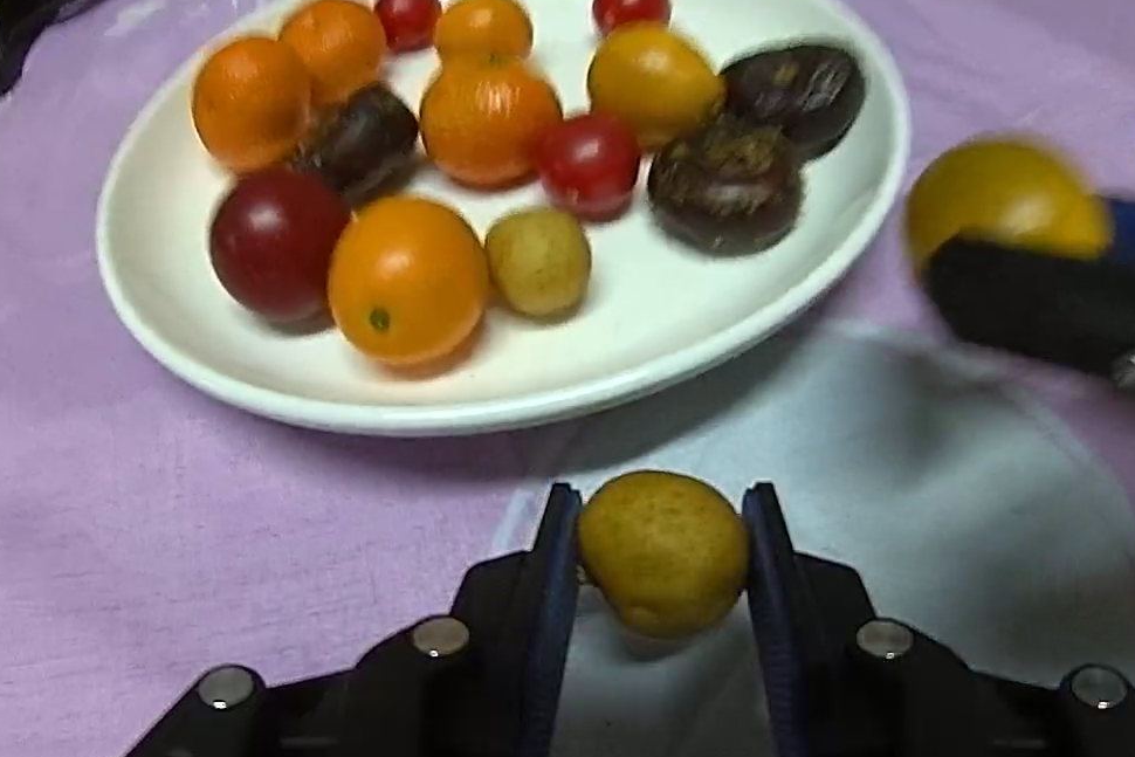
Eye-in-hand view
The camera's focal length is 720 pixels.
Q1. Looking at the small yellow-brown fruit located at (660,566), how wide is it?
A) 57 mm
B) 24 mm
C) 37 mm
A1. B) 24 mm

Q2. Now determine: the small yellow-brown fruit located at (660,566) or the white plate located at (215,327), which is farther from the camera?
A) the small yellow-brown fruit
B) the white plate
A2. B) the white plate

